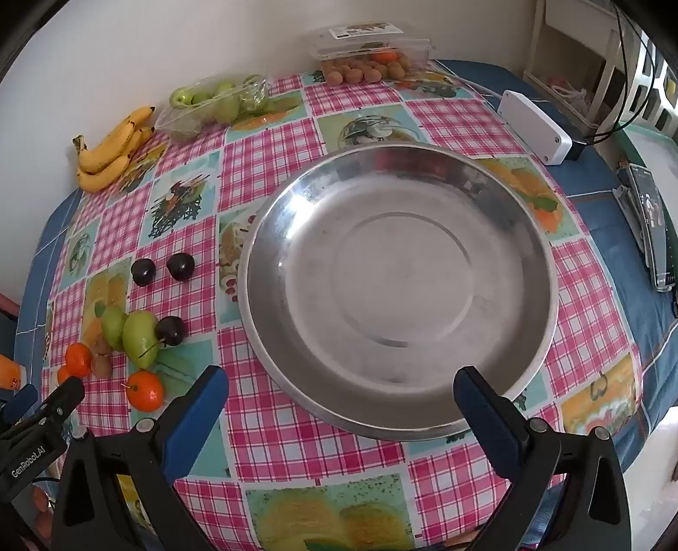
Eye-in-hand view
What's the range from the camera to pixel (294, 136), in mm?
286
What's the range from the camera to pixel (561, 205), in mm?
206
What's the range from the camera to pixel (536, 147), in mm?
236
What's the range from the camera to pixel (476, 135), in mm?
258
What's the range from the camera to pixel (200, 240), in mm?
239
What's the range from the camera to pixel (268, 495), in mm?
135
